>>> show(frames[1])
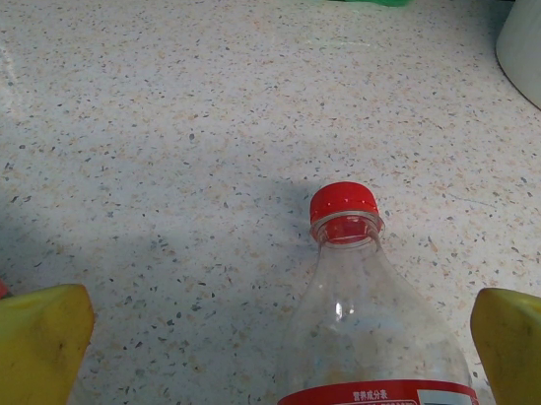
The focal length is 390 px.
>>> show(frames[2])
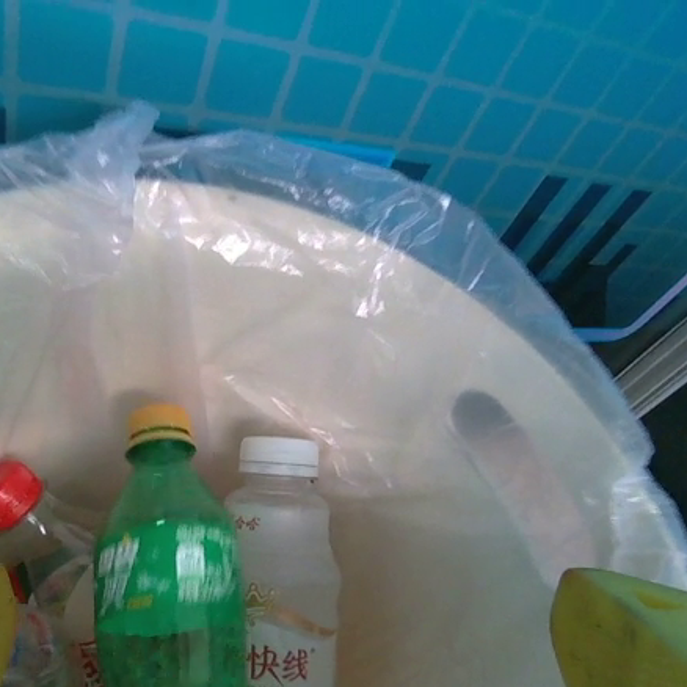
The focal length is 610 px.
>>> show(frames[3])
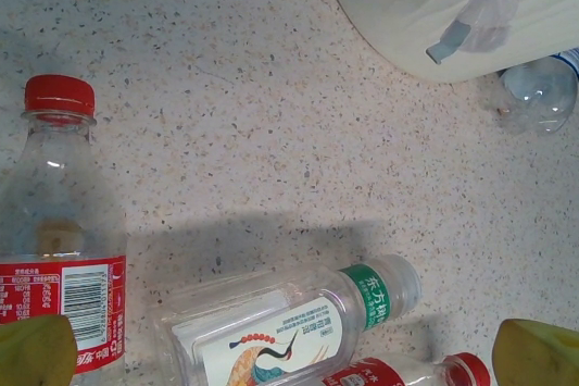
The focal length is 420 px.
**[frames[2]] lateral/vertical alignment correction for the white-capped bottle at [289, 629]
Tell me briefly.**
Just 0.4 cm to the right and 15.5 cm down.

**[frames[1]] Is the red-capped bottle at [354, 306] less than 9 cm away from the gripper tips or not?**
Yes

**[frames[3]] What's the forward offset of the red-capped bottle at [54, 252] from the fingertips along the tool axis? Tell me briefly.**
Something like 7.0 cm.

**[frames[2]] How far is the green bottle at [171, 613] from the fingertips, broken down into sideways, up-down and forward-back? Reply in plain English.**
4.0 cm to the left, 10.6 cm down and 9.0 cm forward, gripper frame.

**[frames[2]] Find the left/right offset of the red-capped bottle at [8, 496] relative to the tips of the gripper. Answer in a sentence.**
It's 12.4 cm to the left.

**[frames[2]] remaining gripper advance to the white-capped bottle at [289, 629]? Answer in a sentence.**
It's 12.6 cm.

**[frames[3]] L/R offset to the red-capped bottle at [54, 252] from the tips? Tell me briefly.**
Around 9.3 cm to the left.

